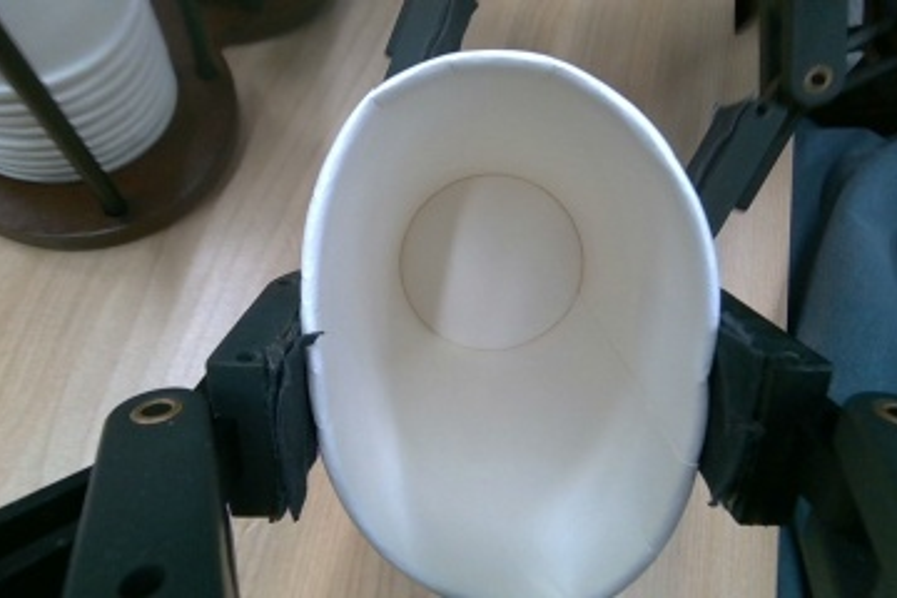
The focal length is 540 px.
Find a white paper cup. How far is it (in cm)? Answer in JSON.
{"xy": [512, 292], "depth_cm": 14.2}
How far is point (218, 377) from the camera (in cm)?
6.9
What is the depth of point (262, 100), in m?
0.220
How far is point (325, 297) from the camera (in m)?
0.080
